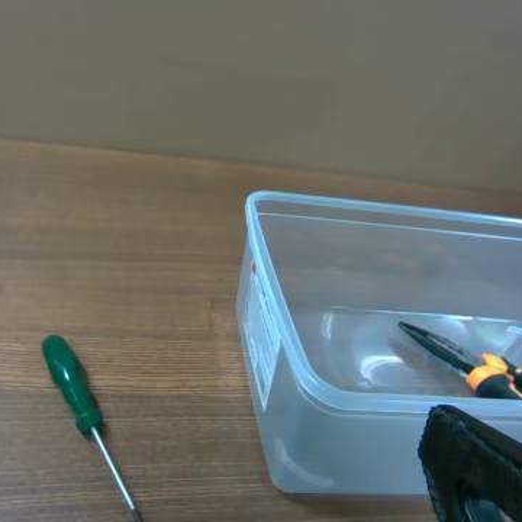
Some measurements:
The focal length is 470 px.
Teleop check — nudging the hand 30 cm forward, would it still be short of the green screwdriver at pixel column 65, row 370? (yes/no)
no
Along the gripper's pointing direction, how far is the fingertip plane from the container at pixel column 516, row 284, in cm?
28.1 cm
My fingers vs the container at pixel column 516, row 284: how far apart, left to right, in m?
right: 0.267 m
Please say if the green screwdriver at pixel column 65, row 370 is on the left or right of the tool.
left
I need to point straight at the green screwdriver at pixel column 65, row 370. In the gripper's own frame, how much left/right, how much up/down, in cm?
left: 8.4 cm, then down: 11.2 cm
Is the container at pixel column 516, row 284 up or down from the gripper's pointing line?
down
